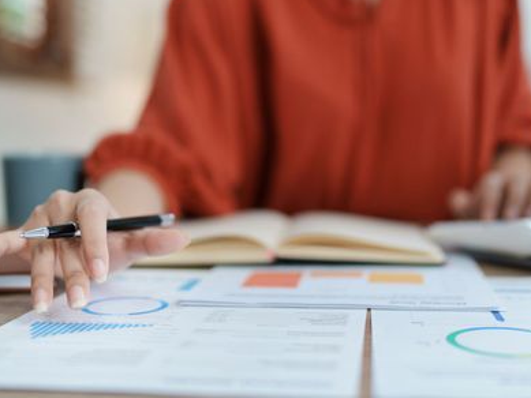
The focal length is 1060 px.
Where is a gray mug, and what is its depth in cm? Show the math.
Pixel: (37, 180)
Edge pixels: (4, 198), (81, 157)
Size in pixels = sqrt((81 - 4)**2 + (198 - 157)**2) = 87 px
True size ~ 10.3 cm
Distance from the camera = focal length * true size / size in pixels = 1060 * 10.3 / 87 = 125.5 cm
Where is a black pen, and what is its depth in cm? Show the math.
Pixel: (109, 226)
Edge pixels: (19, 235), (175, 218)
Size in pixels = sqrt((175 - 19)**2 + (235 - 218)**2) = 157 px
True size ~ 12.5 cm
Distance from the camera = focal length * true size / size in pixels = 1060 * 12.5 / 157 = 84.4 cm
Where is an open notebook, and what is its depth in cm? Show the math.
Pixel: (300, 240)
Edge pixels: (137, 262), (437, 246)
Size in pixels = sqrt((437 - 137)**2 + (262 - 246)**2) = 300 px
True size ~ 29.0 cm
Distance from the camera = focal length * true size / size in pixels = 1060 * 29.0 / 300 = 102.5 cm
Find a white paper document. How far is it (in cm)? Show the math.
Pixel: (348, 288)
Edge pixels: (182, 301), (488, 285)
Size in pixels = sqrt((488 - 182)**2 + (301 - 285)**2) = 306 px
True size ~ 25.9 cm
Distance from the camera = focal length * true size / size in pixels = 1060 * 25.9 / 306 = 89.7 cm
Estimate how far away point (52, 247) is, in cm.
83.3
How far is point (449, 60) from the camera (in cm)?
137.7
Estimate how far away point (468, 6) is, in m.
1.421
